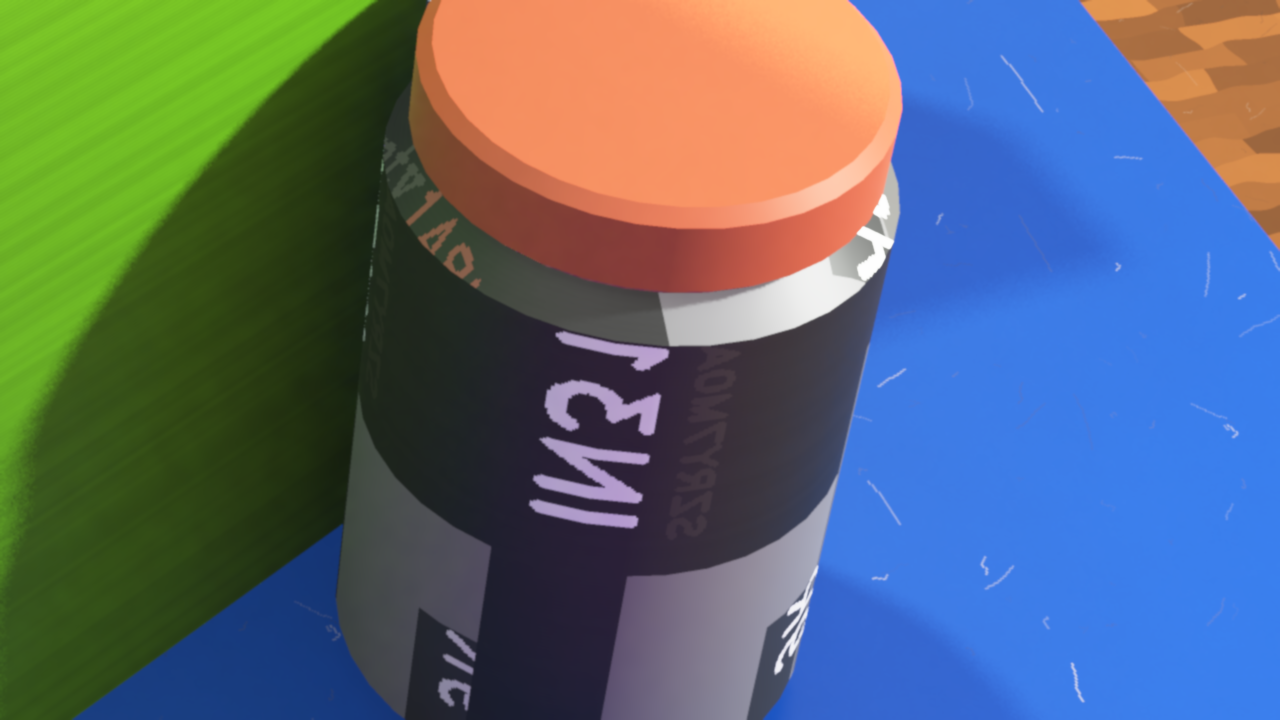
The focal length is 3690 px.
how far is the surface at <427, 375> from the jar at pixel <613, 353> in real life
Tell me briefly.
About 3.2 centimeters.
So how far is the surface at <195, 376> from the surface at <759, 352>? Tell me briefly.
8.6 centimeters or so.
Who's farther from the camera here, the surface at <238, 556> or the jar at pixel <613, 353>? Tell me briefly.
I'd go with the surface at <238, 556>.
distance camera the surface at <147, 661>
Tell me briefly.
The depth is 56.1 centimeters.
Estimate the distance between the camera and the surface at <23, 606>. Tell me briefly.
52.4 centimeters, roughly.
